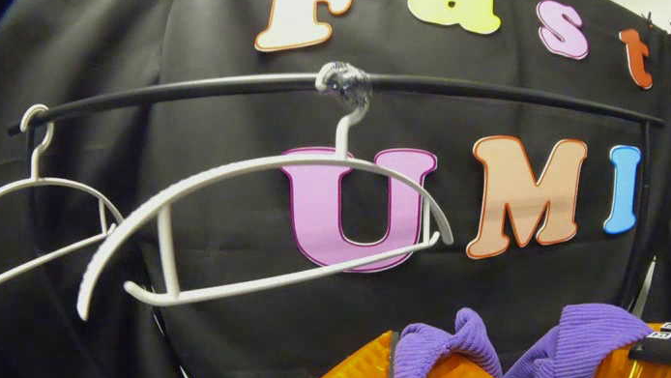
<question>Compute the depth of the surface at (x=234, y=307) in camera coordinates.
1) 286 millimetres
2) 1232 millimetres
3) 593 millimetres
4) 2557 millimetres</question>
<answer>3</answer>
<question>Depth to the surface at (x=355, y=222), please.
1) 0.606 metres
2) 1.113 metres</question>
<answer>1</answer>
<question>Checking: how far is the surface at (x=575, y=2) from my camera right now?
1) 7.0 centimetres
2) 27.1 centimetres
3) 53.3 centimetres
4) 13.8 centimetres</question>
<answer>3</answer>
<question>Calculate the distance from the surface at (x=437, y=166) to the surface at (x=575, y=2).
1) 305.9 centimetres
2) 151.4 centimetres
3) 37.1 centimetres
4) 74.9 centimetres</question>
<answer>4</answer>
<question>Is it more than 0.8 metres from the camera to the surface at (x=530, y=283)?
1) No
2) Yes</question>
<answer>1</answer>
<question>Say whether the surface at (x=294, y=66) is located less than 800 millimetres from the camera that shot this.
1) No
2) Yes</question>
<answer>2</answer>
